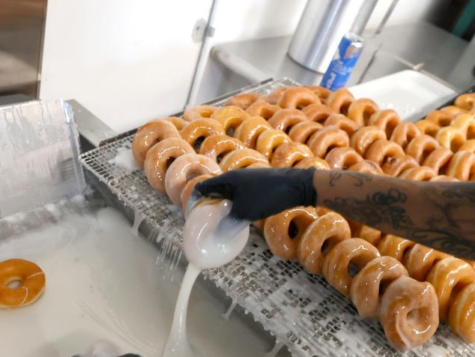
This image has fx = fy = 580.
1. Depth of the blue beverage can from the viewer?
Approx. 1323mm.
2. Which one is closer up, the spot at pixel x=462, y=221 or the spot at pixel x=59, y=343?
The spot at pixel x=462, y=221.
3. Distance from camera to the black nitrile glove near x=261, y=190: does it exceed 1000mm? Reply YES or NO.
NO.
